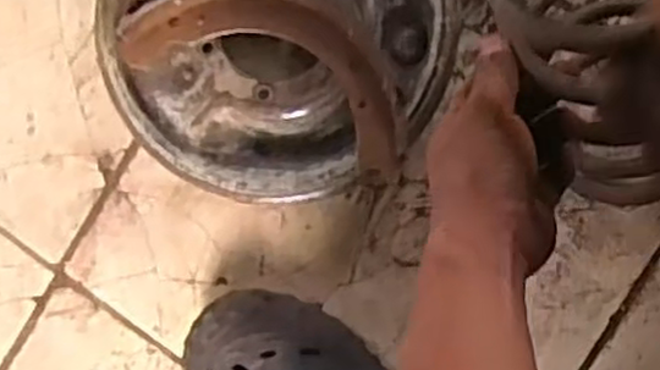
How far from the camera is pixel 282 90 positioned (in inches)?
27.40

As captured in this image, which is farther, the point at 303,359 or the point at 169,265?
the point at 169,265

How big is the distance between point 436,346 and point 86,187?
0.499 metres

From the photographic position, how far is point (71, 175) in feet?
2.617

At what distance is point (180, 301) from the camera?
2.464 ft

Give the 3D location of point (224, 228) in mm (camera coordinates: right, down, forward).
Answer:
(-82, 36, 745)

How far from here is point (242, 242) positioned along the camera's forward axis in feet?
2.415

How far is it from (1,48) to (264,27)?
0.899 feet

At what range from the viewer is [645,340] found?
63.1 cm

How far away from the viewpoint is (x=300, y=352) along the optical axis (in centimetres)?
65.1

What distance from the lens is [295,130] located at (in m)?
0.706

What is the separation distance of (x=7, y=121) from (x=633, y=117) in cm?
61.6

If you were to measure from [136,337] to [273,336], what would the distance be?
16.5cm

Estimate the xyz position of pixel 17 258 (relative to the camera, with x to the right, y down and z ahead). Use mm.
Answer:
(-256, 62, 805)

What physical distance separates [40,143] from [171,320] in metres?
0.193

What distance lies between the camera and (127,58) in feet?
2.304

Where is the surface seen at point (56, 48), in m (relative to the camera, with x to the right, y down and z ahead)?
(-0.223, -0.114, 0.801)

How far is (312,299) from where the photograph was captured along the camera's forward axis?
2.360 ft

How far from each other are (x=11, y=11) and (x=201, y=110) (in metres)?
0.221
